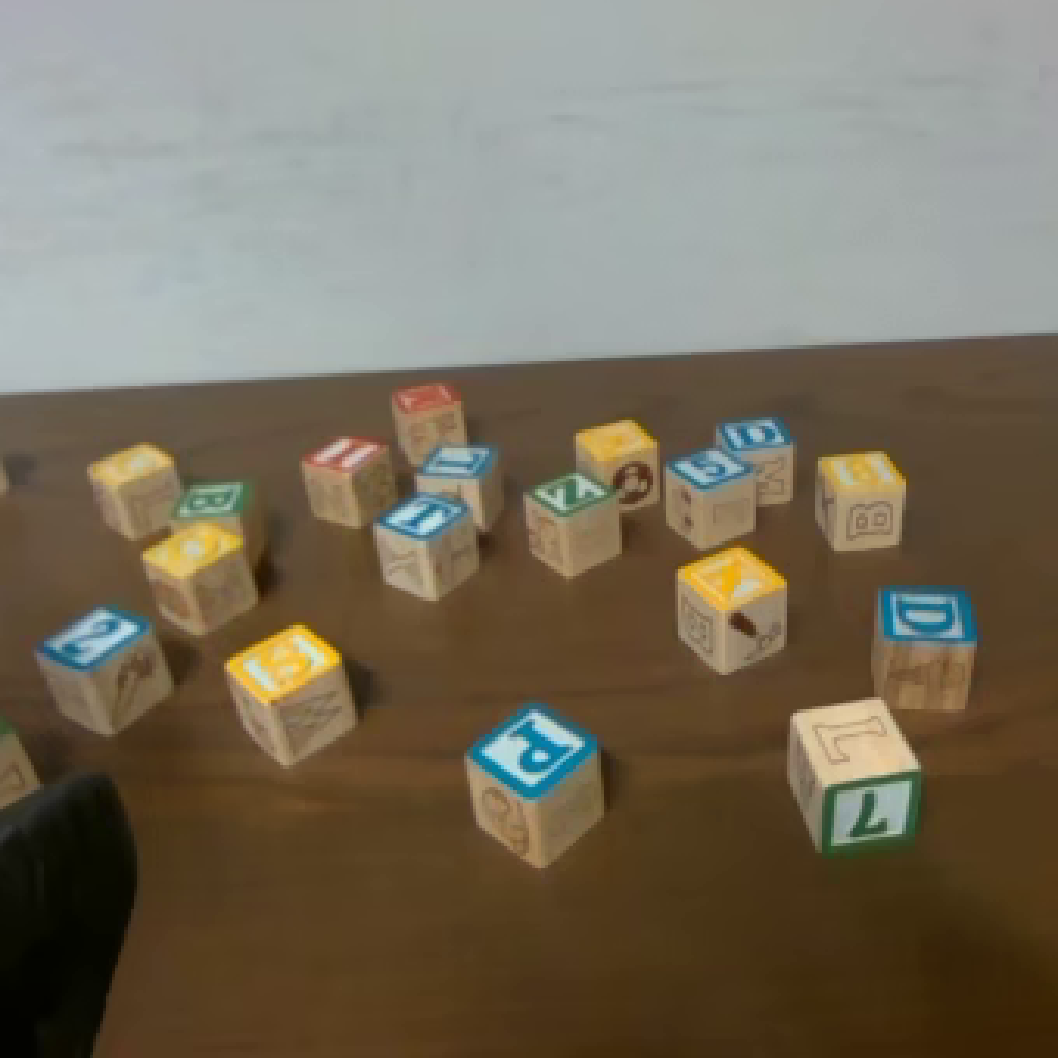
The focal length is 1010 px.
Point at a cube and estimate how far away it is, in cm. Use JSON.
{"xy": [851, 763], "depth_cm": 29.0}
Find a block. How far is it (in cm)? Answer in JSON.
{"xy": [533, 760], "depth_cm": 29.5}
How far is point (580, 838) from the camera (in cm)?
30.9
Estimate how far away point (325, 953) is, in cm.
27.9
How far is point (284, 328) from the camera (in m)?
0.610
